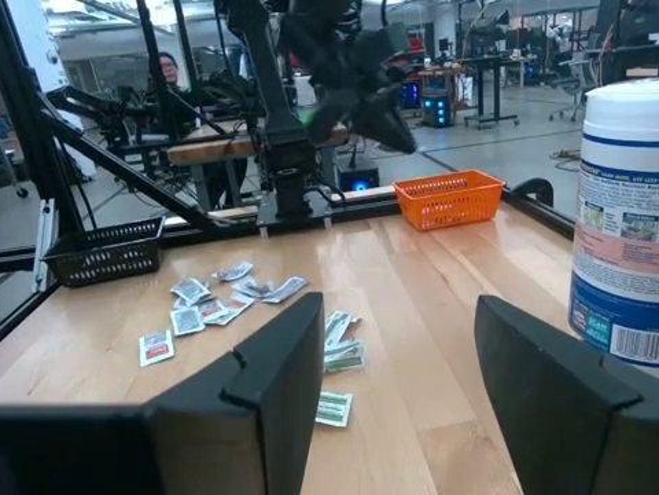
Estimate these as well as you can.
true distance pixel 45,50 to pixel 427,323: 496 cm
pixel 188,99 depth value: 235 cm
estimated depth of pixel 370,96: 50 cm
dist pixel 348,424 to pixel 188,99: 233 cm
depth of pixel 348,424: 33 cm
